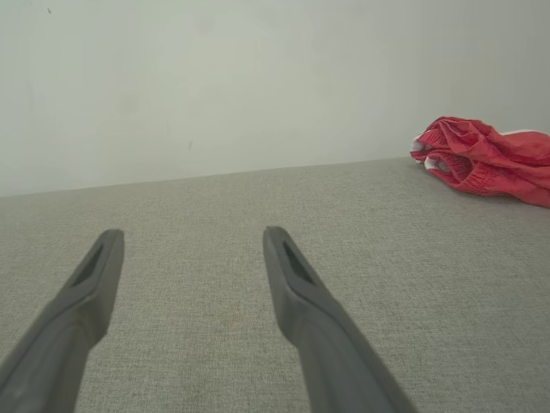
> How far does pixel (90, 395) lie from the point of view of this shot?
18.4 cm.
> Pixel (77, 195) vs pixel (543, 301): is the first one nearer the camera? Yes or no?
No.
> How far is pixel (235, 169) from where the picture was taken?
64.3 cm.
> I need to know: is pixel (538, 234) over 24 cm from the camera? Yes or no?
Yes.
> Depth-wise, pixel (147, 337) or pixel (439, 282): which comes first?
Pixel (147, 337).
